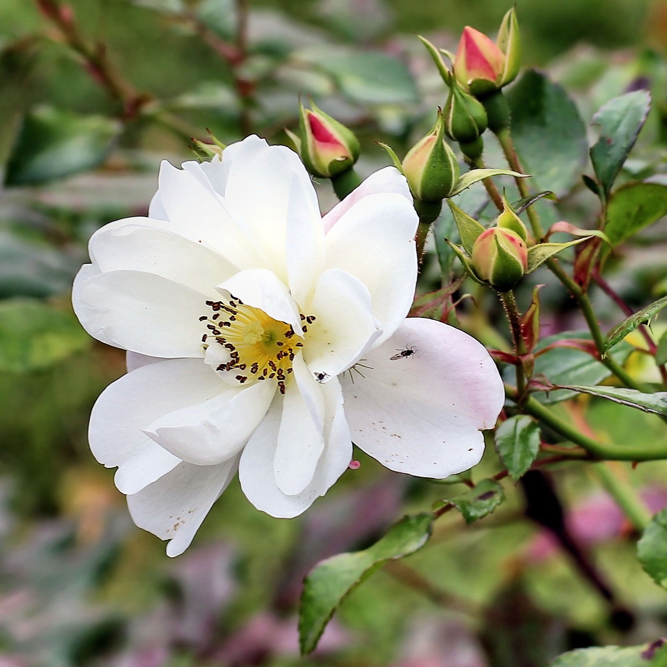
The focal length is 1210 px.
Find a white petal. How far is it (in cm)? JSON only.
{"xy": [425, 400], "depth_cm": 19.4}
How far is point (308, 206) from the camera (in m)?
0.19
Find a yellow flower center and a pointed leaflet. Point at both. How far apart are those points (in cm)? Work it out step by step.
Yellow flower center: at (252, 342), depth ≈ 21.1 cm
Pointed leaflet: at (352, 575), depth ≈ 21.7 cm
Difference in the image plane ≈ 4.5 cm
Depth difference = 21.7 - 21.1 = 0.6 cm
Distance = √(difference in the image plane² + depth difference²) = √(4.5² + 0.6²) = 4.5 cm
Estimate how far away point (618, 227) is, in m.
0.23
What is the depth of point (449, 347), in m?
0.19
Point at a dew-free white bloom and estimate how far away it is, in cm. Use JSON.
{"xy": [269, 343], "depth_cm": 21.2}
